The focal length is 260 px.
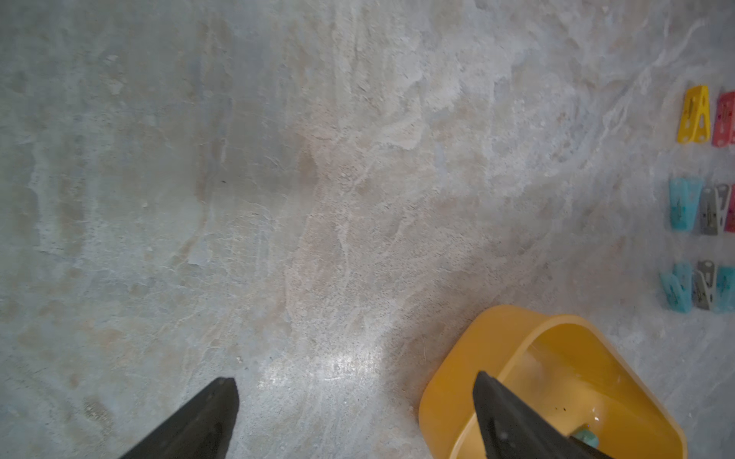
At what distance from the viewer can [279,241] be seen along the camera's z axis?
0.634ft

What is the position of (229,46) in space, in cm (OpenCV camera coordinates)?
(-8.8, -12.2, 17.4)

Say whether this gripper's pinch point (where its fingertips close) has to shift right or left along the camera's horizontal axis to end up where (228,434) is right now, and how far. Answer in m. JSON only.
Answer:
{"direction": "left", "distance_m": 0.044}

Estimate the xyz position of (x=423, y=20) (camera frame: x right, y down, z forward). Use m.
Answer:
(0.052, -0.163, 0.205)

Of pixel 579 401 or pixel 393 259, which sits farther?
pixel 579 401

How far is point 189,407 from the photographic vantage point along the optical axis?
0.247ft

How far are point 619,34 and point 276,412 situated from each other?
454 millimetres

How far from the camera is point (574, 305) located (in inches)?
10.63

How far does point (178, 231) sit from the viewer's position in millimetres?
177

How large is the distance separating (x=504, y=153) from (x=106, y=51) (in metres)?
0.301

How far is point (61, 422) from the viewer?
169 mm

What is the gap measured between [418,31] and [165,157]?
0.681ft

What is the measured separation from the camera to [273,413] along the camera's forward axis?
203 millimetres

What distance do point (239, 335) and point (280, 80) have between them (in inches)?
6.95

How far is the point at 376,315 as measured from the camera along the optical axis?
0.712 ft

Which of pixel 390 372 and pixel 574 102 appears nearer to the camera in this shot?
pixel 390 372

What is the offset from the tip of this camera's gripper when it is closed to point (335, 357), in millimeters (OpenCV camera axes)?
(-20, 41, 116)

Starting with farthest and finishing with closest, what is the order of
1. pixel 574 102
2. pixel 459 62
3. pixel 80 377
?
pixel 574 102 > pixel 459 62 > pixel 80 377

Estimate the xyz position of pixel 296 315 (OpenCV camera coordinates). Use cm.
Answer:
(-4.8, 5.7, 20.1)

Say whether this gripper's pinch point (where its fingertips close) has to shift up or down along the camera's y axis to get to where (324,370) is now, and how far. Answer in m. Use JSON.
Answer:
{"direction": "down", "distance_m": 0.051}

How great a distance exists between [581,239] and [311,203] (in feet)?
0.910

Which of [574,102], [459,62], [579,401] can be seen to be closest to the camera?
[459,62]

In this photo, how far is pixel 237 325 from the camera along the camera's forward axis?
19.1cm

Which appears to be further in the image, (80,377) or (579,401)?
(579,401)

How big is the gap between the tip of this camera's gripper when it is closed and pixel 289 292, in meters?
0.117

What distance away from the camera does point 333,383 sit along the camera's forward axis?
21.3cm

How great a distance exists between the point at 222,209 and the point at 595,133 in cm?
35.2
